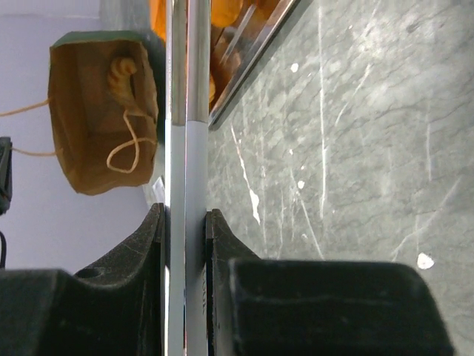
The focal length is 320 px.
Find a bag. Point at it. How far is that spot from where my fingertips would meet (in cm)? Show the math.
Where the fingertips would meet: pixel (192, 216), depth: about 14.9 cm
Bag: pixel (101, 104), depth: about 64.6 cm
Ahead = object depth - fingertip depth = 64.6 - 14.9 = 49.7 cm
Right of the fingertips: about -20.2 cm
Down from the fingertips: about -16.4 cm
Distance = sqrt(ahead^2 + right^2 + down^2) = sqrt(49.7^2 + (-20.2)^2 + (-16.4)^2) = 56.1 cm
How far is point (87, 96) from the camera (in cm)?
63.3
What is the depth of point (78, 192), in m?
0.46
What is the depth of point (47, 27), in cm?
82.5
